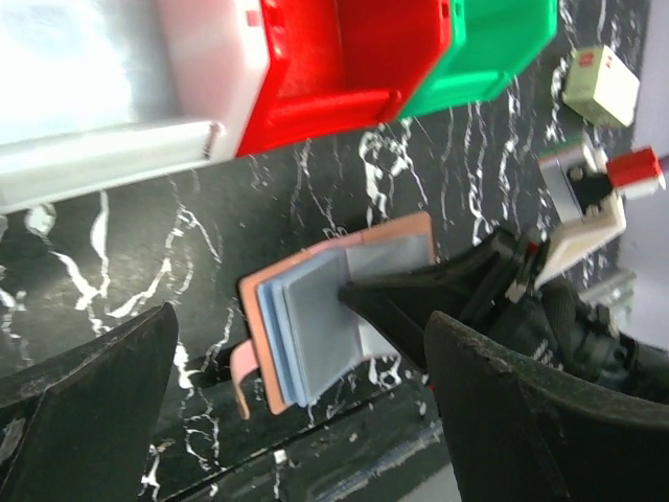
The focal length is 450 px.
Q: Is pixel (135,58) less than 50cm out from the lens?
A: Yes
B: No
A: A: Yes
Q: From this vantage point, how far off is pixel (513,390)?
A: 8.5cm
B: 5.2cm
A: A: 8.5cm
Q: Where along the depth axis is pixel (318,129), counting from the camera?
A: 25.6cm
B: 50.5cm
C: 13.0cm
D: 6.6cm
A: A: 25.6cm
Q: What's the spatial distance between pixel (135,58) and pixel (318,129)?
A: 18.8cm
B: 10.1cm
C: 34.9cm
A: B: 10.1cm
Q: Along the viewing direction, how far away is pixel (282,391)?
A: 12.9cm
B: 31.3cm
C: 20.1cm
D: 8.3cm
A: B: 31.3cm
